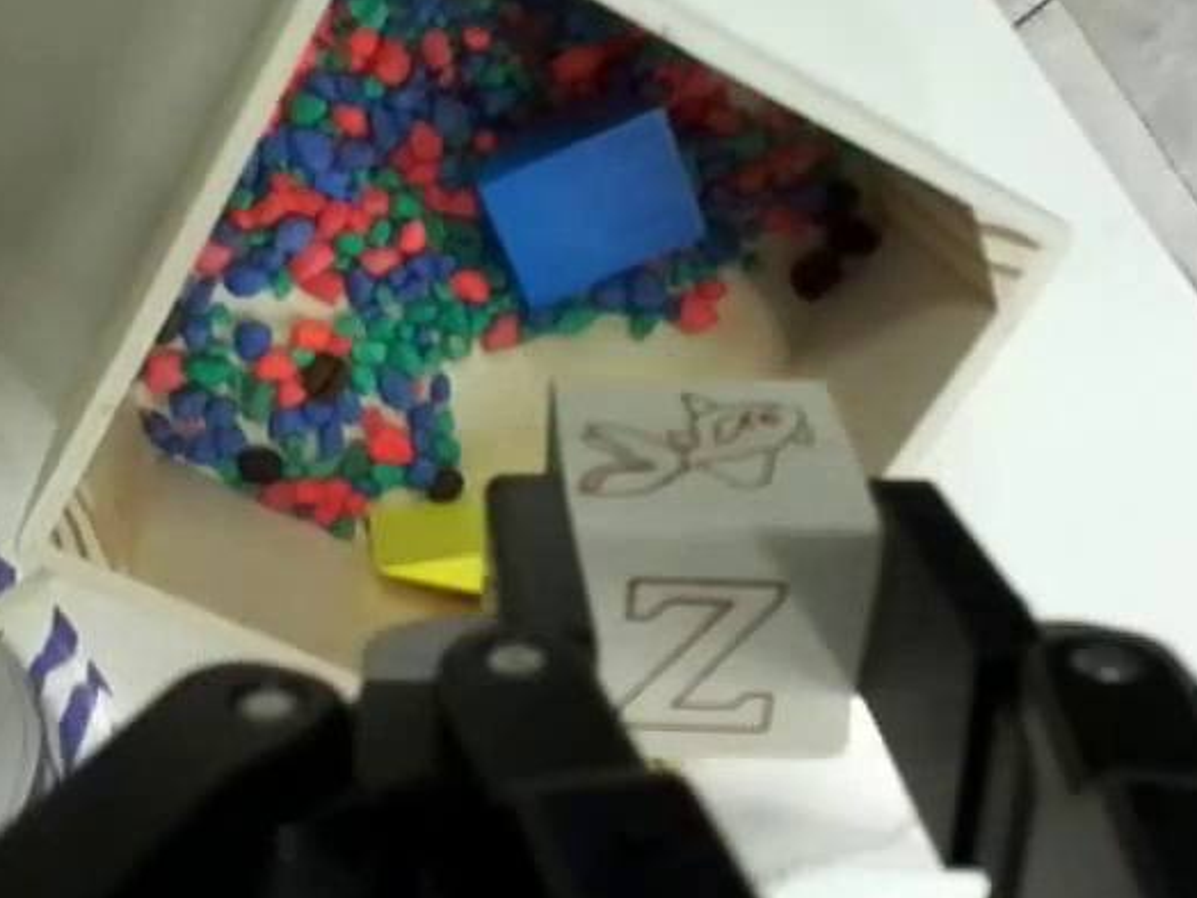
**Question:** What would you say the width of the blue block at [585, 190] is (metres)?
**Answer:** Something like 0.037 metres.

